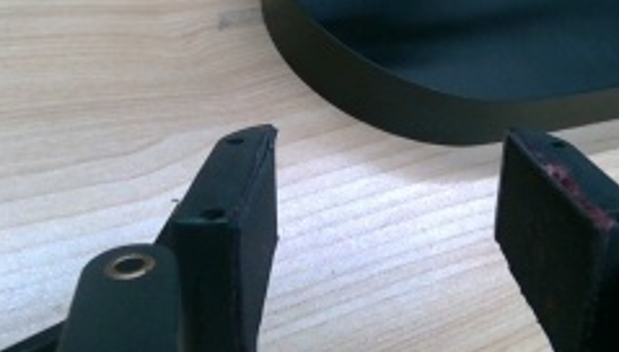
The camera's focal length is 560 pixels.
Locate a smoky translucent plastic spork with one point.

No smoky translucent plastic spork in view, so I can't say.

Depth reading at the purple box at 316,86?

This image doesn't seem to have a purple box in it.

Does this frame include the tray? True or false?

True

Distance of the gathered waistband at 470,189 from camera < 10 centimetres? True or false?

I can't see the gathered waistband here.

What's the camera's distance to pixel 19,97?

About 19 centimetres

